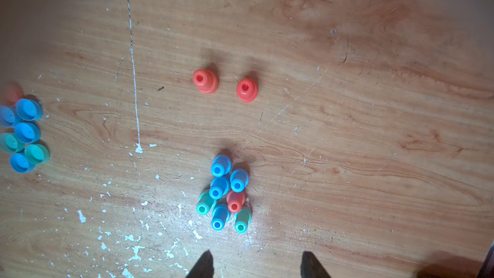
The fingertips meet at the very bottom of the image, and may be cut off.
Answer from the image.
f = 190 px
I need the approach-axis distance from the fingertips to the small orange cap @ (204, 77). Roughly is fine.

Approximately 6 in.

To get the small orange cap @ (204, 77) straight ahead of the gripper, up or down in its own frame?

Up.

